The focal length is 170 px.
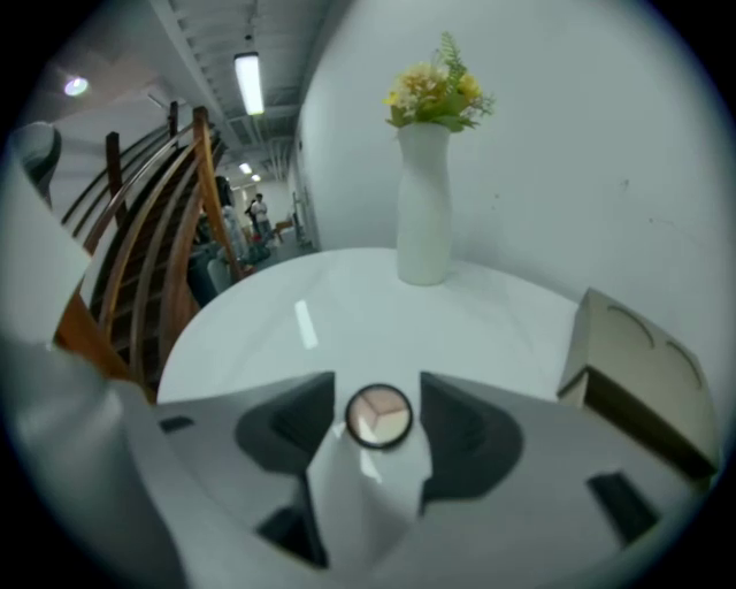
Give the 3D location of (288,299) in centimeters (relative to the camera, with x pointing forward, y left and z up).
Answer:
(29.2, 15.1, -1.9)

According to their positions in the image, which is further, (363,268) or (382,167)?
(382,167)

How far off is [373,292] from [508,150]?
0.410 meters

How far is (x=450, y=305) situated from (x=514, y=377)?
0.435 ft

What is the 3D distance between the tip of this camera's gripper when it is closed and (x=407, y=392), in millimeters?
67

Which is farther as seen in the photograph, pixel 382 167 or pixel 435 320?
pixel 382 167

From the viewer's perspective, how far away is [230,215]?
219.7 cm

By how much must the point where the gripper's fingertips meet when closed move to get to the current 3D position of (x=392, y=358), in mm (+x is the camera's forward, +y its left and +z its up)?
(71, -29, -21)

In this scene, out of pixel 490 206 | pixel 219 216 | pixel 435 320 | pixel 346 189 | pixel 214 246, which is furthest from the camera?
pixel 219 216

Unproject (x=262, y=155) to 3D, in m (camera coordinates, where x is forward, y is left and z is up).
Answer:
(3.546, 2.980, 3.630)

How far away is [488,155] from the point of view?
0.288m

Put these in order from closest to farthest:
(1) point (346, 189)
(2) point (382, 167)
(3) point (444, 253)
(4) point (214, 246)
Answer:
1. (3) point (444, 253)
2. (2) point (382, 167)
3. (1) point (346, 189)
4. (4) point (214, 246)

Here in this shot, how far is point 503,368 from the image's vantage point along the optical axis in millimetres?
145

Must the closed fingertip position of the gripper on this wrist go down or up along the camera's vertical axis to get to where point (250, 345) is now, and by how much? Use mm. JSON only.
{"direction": "down", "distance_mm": 24}

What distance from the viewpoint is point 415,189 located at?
229mm

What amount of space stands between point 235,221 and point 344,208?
7.876ft

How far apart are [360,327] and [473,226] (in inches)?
15.30

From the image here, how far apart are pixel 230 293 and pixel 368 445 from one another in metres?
0.403

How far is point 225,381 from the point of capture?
15.0 centimetres

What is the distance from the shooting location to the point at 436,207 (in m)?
0.233

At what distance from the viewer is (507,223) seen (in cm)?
31.2

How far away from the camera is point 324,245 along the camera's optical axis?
2.277 meters

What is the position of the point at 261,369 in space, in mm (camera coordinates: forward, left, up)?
(168, 127, -93)

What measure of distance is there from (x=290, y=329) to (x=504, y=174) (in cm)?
50.2

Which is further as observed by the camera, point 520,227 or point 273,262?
point 273,262

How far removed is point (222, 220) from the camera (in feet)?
5.736

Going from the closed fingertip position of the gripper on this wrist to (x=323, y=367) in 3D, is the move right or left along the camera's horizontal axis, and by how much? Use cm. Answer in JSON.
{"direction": "left", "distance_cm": 4.5}
